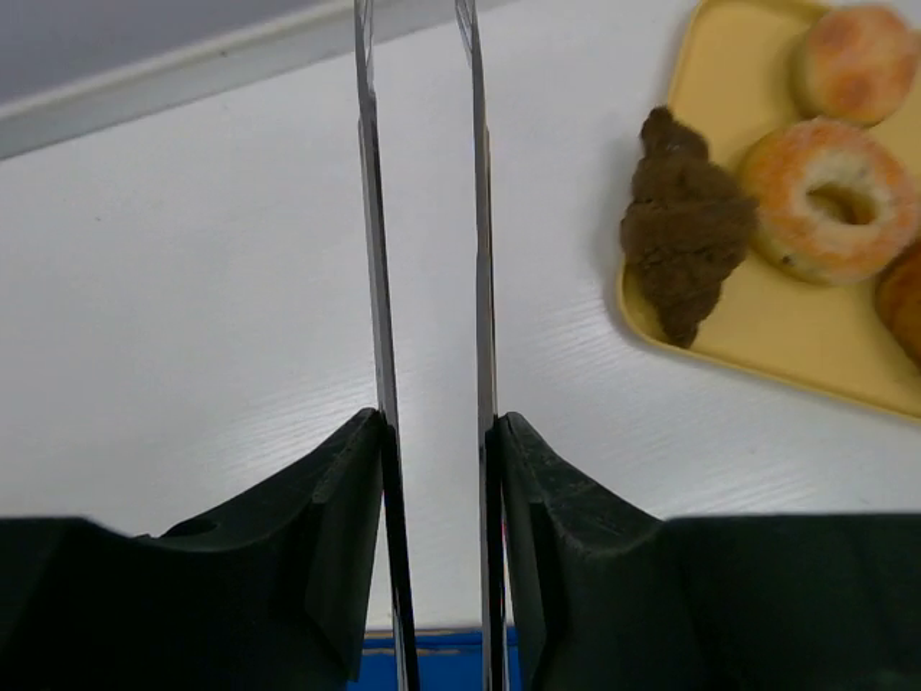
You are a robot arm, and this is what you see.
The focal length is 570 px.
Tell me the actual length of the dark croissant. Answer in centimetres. Estimated 10.0cm.
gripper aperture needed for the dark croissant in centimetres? I'd estimate 6.3cm.
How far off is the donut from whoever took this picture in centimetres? The depth is 30.7cm.
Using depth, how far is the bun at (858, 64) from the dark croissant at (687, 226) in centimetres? About 13.5cm apart.
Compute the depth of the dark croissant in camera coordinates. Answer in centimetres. Somewhere near 27.4cm.
